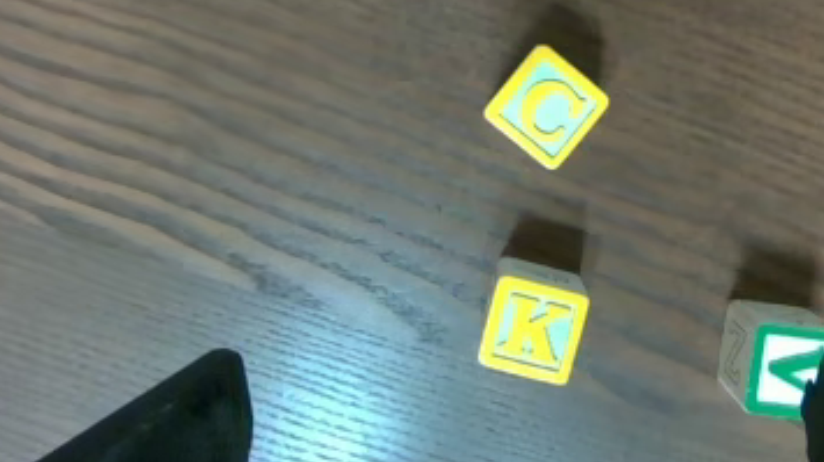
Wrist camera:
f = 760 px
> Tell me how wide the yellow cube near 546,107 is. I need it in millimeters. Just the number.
30
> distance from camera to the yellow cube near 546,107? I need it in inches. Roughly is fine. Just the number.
9
